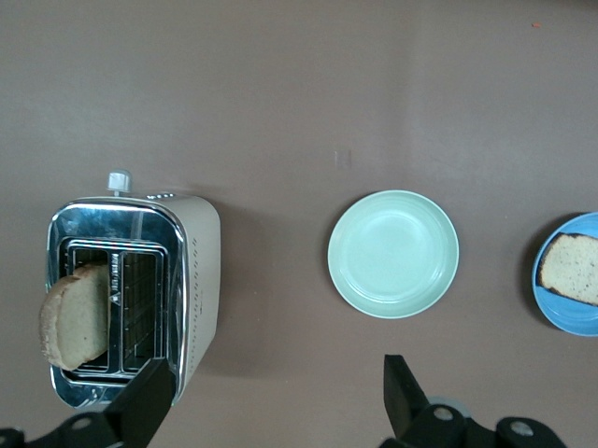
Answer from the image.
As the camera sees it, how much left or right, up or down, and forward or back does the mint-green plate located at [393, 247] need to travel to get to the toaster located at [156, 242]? left 297 mm, up 16 mm, back 180 mm
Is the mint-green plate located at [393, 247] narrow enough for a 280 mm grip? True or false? true
